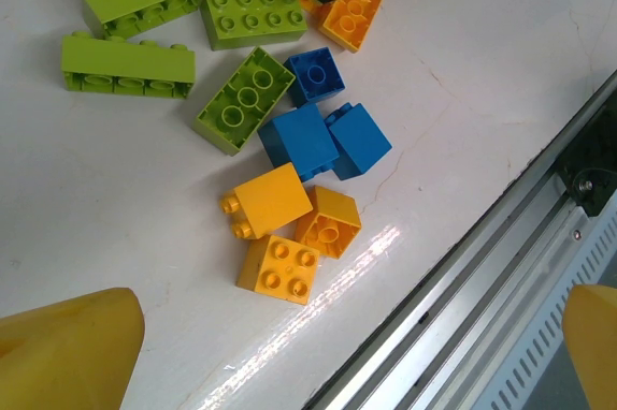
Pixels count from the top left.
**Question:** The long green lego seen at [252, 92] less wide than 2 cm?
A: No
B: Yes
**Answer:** A

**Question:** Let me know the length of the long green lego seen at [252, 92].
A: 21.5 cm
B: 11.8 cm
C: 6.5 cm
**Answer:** C

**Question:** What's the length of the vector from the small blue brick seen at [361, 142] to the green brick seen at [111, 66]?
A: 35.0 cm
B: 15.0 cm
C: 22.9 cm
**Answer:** B

